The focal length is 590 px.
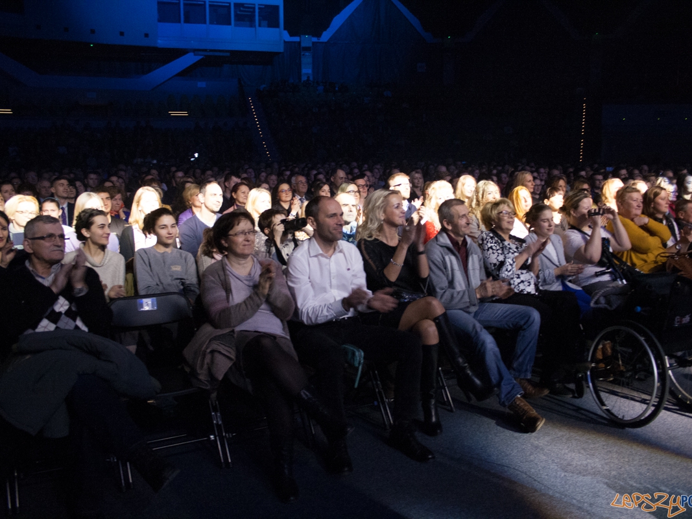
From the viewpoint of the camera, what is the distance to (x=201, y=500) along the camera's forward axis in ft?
8.40

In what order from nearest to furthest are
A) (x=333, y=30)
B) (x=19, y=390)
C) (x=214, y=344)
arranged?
(x=19, y=390) < (x=214, y=344) < (x=333, y=30)

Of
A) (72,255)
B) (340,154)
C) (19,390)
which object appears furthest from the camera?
(340,154)

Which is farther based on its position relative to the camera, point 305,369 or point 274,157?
point 274,157

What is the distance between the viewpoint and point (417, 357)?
118 inches

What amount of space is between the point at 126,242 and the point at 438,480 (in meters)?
3.14

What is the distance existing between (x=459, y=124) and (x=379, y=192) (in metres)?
17.6

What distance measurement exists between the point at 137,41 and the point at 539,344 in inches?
826

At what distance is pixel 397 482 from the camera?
2668 mm

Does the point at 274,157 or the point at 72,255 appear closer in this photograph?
the point at 72,255

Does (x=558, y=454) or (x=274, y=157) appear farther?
(x=274, y=157)

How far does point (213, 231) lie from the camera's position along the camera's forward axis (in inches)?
122

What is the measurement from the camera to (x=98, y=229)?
3.65 m

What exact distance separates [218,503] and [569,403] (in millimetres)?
2164

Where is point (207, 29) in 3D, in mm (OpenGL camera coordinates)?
(-5286, 8803, -22479)

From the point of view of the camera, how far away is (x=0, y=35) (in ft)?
62.8

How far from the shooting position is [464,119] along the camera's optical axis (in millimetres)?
20535

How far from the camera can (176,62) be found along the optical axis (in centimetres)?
2235

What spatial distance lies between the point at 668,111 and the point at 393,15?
12.1 m

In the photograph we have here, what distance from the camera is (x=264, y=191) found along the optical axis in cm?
543

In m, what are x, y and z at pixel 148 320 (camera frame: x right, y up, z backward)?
(-1.07, -0.33, -3.19)

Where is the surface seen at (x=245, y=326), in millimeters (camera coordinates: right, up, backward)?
(-508, -339, -2965)

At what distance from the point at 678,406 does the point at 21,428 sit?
3444 mm
